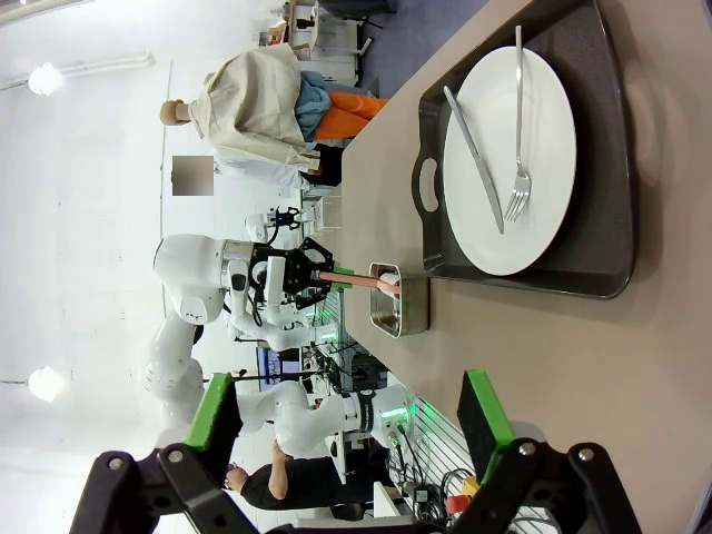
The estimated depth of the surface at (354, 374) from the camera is 2.25 m.
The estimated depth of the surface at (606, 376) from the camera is 0.30 m.
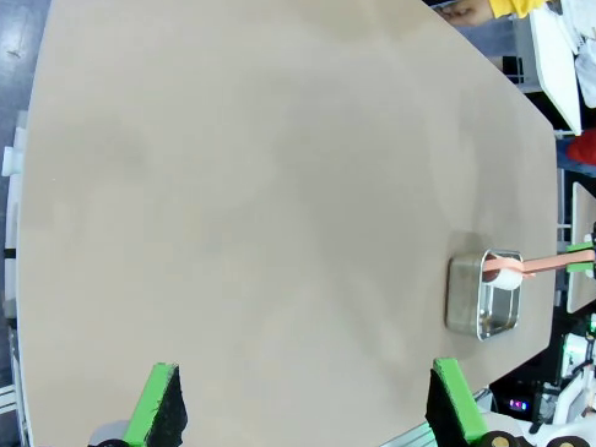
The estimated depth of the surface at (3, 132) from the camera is 0.90 m.
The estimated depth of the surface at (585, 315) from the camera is 1.94 m.
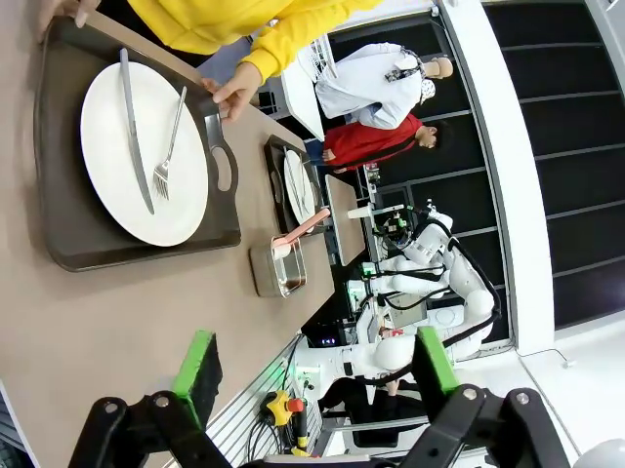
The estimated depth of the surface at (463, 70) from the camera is 3.43 m.
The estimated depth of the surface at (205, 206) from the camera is 0.53 m.
